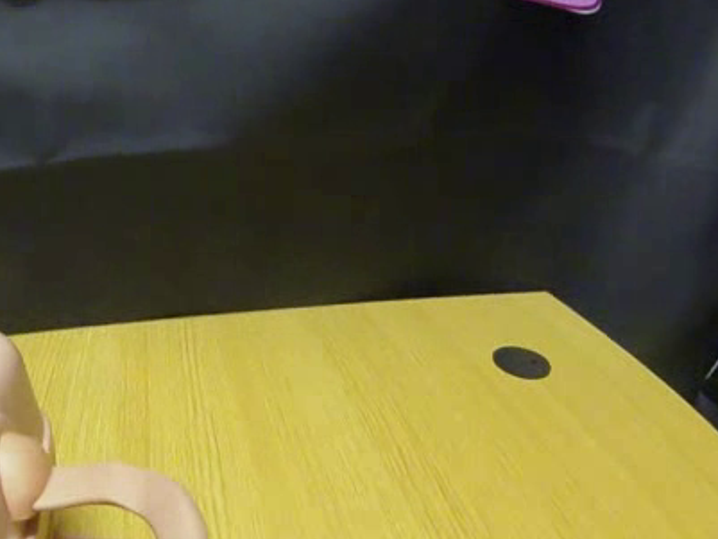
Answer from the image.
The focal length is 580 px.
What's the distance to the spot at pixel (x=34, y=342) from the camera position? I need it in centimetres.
42.2 centimetres.

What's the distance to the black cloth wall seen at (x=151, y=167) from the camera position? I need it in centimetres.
41.7 centimetres.

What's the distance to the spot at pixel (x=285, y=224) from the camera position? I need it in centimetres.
48.3 centimetres.

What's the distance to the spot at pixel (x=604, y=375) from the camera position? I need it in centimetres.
45.9 centimetres.

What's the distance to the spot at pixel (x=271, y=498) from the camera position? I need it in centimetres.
28.3 centimetres.

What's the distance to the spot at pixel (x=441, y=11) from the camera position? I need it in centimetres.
46.3 centimetres.

